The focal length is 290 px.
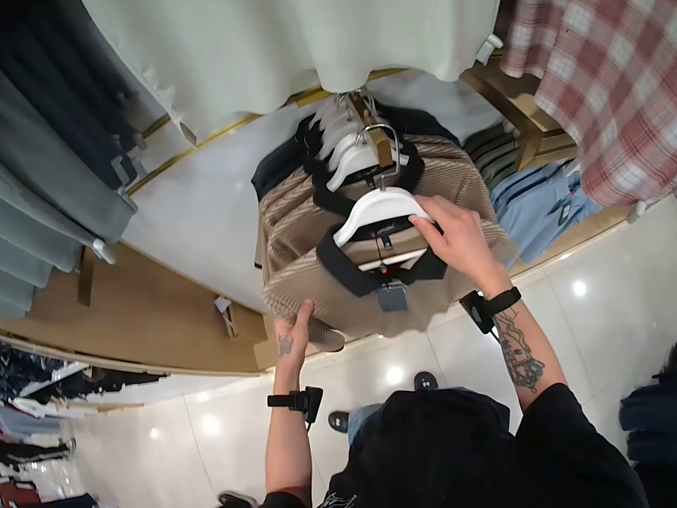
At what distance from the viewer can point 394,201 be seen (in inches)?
15.27

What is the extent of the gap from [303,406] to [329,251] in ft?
0.913

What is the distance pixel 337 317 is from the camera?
2.015 feet

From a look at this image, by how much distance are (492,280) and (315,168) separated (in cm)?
35.1

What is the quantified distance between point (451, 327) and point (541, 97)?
4.172 ft

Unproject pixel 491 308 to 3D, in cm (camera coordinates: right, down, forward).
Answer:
(22.5, 7.9, 38.4)

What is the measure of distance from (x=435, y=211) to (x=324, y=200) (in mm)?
201

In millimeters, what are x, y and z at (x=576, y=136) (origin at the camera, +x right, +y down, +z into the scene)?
(325, -173, 285)

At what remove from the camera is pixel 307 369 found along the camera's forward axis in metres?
1.492

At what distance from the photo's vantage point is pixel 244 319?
4.588ft

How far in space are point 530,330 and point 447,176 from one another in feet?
1.124

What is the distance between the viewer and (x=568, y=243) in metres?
1.497

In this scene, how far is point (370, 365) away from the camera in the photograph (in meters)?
1.465

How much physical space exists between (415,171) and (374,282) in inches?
8.24

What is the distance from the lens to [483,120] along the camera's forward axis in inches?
27.75

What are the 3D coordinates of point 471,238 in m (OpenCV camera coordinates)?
(0.185, -0.024, 0.380)

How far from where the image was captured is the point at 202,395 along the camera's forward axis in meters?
1.533

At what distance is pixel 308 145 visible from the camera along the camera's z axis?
1.813ft

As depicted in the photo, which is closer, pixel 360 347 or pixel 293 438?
pixel 293 438
